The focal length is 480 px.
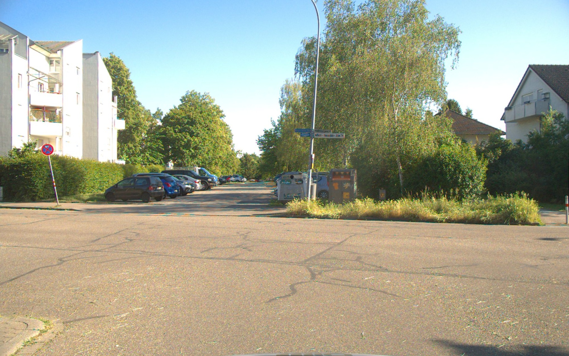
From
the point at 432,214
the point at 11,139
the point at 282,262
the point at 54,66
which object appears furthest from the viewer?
the point at 54,66

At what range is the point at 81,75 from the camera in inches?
2151

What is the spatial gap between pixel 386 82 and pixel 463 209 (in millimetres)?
6925

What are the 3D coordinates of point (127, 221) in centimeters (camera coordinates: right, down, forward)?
(-586, 159, 1732)

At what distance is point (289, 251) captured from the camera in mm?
9890

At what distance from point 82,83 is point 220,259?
172ft

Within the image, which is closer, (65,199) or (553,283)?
(553,283)

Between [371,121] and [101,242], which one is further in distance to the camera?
[371,121]

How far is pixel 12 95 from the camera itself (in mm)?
42942

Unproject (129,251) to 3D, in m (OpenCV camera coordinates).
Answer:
(-3.33, 1.52, 9.94)

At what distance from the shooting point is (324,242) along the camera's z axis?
441 inches

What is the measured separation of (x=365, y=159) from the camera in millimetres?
28881

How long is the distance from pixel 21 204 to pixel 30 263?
2129cm

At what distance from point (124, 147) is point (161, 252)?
71781 mm

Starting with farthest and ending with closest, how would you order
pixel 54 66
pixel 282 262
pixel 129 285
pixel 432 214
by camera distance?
pixel 54 66, pixel 432 214, pixel 282 262, pixel 129 285

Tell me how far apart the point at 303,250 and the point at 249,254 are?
4.25 ft

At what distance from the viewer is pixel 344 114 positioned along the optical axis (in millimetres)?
27688

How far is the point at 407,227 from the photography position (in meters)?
14.9

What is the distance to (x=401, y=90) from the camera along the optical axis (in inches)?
938

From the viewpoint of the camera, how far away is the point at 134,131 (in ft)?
258

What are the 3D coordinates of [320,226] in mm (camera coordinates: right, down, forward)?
(998, 1547, 15112)

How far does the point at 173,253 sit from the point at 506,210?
1269 cm

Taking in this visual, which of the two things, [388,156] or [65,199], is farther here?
[65,199]
